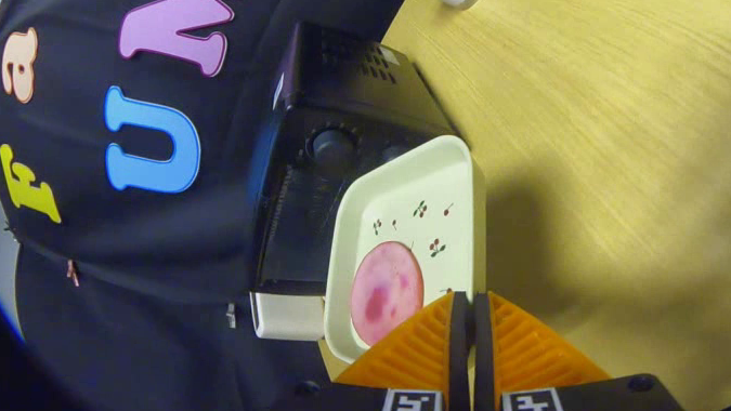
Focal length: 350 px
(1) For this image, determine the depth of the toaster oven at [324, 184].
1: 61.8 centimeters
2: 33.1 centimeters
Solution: 2
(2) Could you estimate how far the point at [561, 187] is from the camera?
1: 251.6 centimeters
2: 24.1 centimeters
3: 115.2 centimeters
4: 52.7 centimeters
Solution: 2
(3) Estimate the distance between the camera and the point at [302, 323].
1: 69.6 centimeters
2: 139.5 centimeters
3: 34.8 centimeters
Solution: 1
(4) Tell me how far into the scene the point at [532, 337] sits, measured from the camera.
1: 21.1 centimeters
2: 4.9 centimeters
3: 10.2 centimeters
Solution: 3
